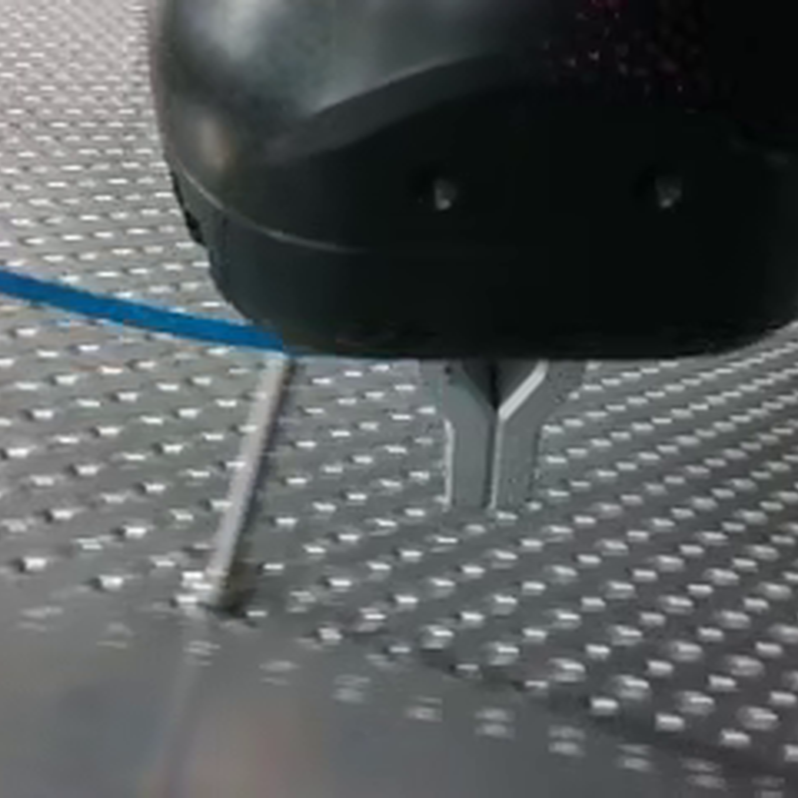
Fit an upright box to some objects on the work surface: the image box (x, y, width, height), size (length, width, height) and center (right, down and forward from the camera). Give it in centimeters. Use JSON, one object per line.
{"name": "thin metal rod", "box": [196, 356, 100, 252], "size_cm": [1.1, 0.8, 7.4], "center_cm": [-3.9, 2.4, 25.4]}

